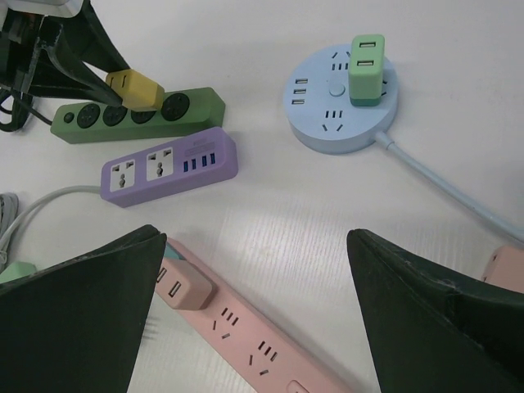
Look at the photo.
From the camera's view, is it false that the purple power strip at pixel (x=197, y=160) is to the left of the gripper?
Answer: no
If I draw an arrow from the gripper to the purple power strip at pixel (x=197, y=160), does it point left or right?
Answer: left
Facing the lens head-on, would the plug at pixel (x=141, y=93) be off to your left or right?
Answer: right
If the items were listed from top to bottom as they appear in the image, would the plug at pixel (x=141, y=93) come before the purple power strip at pixel (x=197, y=160)?
Answer: yes
